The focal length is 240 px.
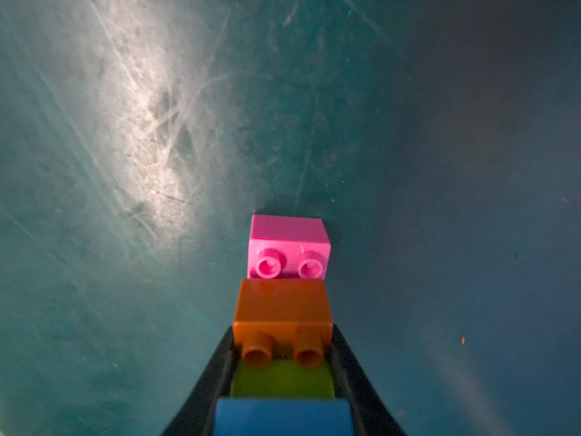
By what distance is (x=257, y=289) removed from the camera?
0.08m

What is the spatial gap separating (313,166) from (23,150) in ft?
0.37

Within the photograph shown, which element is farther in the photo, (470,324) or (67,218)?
(470,324)

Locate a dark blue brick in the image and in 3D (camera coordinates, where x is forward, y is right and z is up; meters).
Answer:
[283, 417], at (0.056, -0.002, -0.042)

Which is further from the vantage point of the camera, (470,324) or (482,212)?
(470,324)

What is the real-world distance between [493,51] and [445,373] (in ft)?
0.56

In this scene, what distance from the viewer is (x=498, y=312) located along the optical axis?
0.15 metres

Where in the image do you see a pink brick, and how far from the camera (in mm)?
(289, 245), 90 mm

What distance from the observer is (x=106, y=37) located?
0.247 ft

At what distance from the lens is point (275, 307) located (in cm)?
7.9

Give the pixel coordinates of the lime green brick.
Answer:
(283, 377)

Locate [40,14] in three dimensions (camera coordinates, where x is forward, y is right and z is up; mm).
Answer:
(71, -80, 60)

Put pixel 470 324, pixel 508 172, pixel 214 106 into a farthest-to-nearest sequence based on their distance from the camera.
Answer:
pixel 470 324, pixel 508 172, pixel 214 106

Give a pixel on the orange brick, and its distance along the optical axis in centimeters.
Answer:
(281, 306), 8.0 centimeters

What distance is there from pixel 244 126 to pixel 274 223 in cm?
3.7

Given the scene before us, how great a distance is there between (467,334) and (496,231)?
6.7cm

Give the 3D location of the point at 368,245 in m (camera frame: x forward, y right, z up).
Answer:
(0.120, 0.037, -0.012)

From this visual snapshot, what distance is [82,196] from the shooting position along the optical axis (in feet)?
0.32

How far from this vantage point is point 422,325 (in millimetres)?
147

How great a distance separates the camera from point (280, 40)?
81 mm

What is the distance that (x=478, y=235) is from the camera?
0.12 meters
